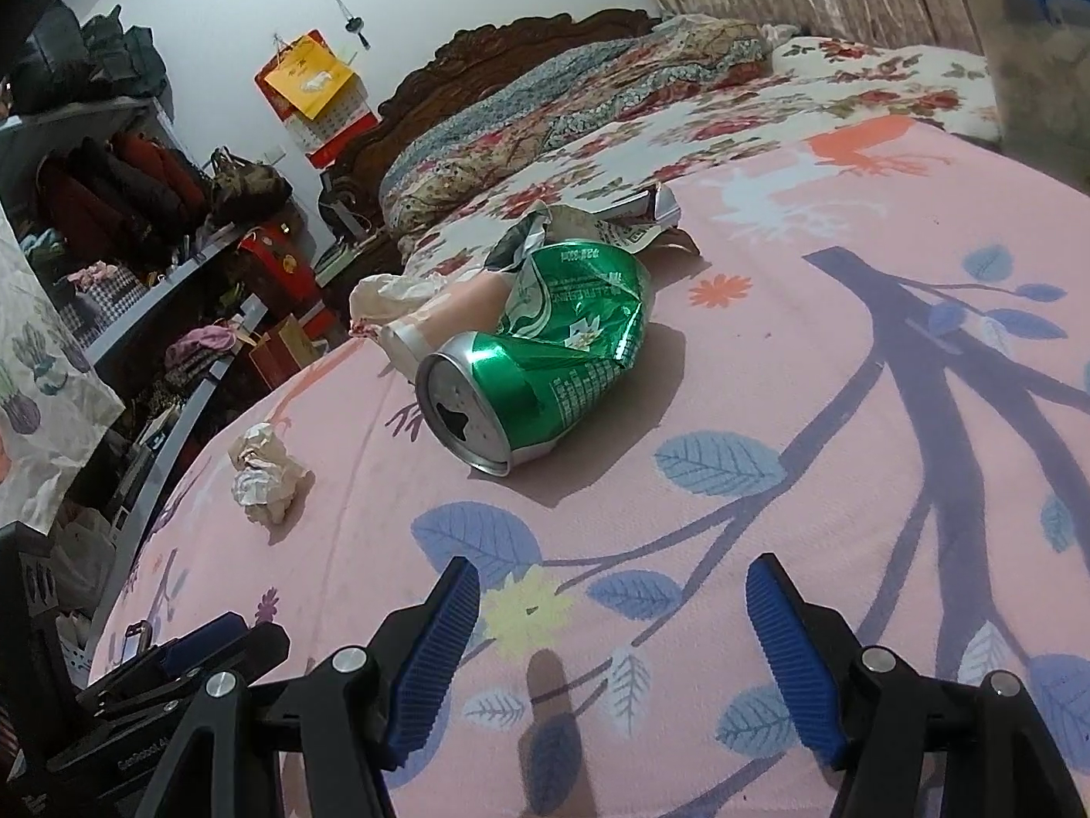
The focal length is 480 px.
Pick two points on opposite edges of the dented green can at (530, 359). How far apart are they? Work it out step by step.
Physical size ≈ 11.4 cm
Endpoints: (452, 453), (622, 250)
Apparent size = √((622 − 452)² + (453 − 250)²) = 265 px
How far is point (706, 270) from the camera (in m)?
0.25
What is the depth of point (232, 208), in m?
1.33
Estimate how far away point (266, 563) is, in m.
0.24
